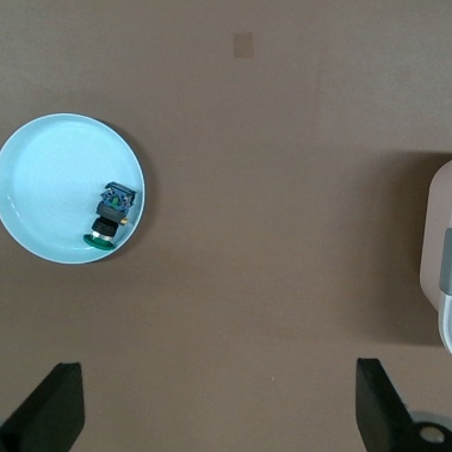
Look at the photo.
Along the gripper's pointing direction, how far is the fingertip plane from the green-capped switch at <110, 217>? ~15.2 inches
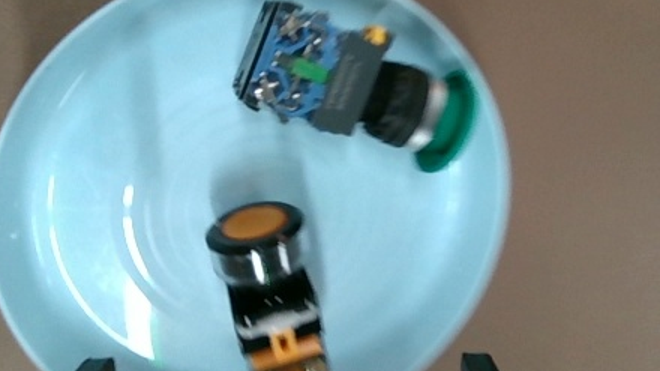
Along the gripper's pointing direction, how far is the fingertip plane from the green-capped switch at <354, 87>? ~1.0 inches
